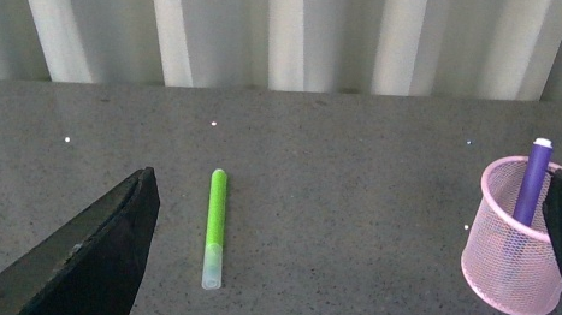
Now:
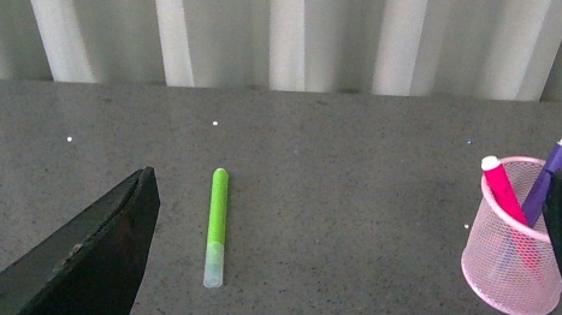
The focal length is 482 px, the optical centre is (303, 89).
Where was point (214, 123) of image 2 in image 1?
[213, 123]
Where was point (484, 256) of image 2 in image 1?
[484, 256]
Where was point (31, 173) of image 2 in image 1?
[29, 174]
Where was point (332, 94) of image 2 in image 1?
[331, 94]
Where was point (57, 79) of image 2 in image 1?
[55, 80]
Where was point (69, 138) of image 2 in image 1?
[67, 139]
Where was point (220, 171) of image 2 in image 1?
[219, 172]
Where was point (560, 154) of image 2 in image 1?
moved
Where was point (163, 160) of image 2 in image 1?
[161, 161]
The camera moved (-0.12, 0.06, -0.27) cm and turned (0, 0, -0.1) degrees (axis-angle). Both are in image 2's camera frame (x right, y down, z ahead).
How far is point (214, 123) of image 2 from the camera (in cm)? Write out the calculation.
Same point in image 1: (213, 123)
Lens distortion: small
With the camera's turn undone = (213, 123) rotated by (0, 0, 0.1) degrees = (213, 123)
Shift in x = 213 - 214 = -1 px, too small to triangulate
Estimated depth ~ 59.7 cm
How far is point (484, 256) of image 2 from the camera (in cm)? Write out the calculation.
Same point in image 1: (484, 256)
Lens distortion: small
With the camera's turn undone = (484, 256) rotated by (0, 0, 0.1) degrees = (484, 256)
Shift in x = 484 - 484 = 0 px, too small to triangulate
Estimated depth ~ 38.8 cm
